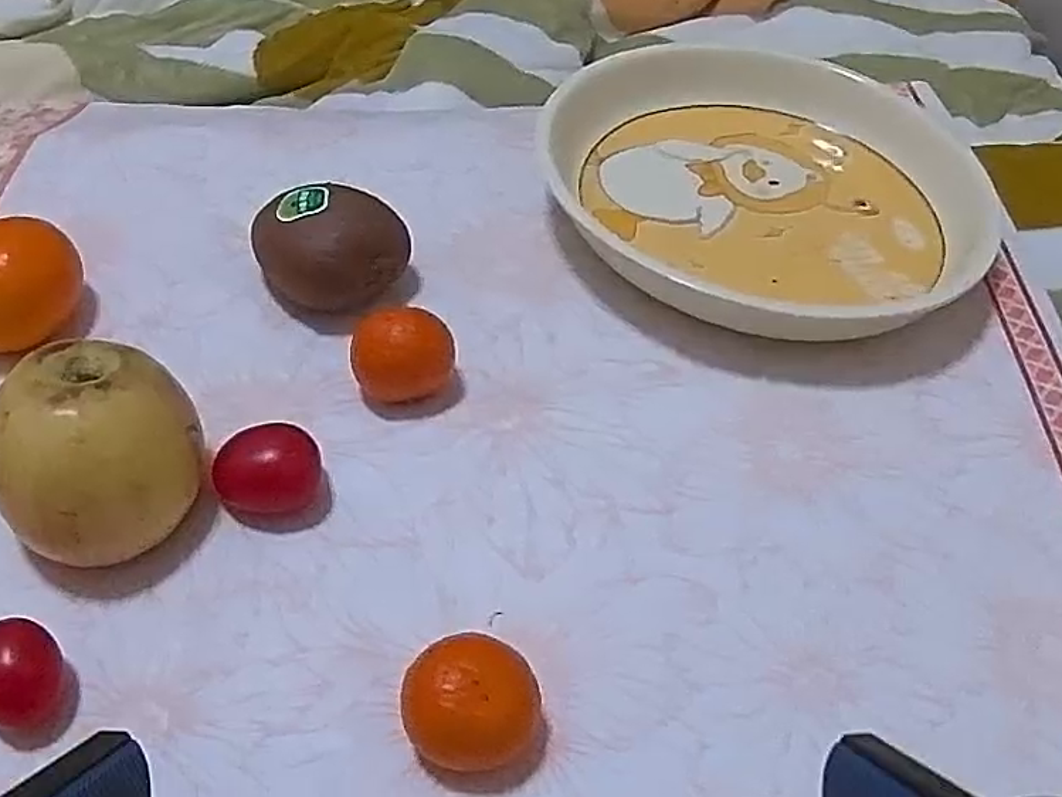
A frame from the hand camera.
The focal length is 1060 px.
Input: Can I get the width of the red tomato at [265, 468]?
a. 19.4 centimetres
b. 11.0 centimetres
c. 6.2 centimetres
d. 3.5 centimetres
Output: d
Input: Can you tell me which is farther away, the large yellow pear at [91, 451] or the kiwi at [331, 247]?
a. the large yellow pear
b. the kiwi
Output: b
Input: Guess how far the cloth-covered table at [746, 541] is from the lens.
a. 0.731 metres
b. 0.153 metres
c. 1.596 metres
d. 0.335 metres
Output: d
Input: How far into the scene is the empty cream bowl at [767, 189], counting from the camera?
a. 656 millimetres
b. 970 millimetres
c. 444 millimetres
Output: c
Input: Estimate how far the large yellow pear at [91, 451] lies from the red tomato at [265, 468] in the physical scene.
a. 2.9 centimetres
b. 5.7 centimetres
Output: b
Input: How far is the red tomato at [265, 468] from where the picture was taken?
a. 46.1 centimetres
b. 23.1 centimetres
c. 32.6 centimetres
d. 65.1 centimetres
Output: c
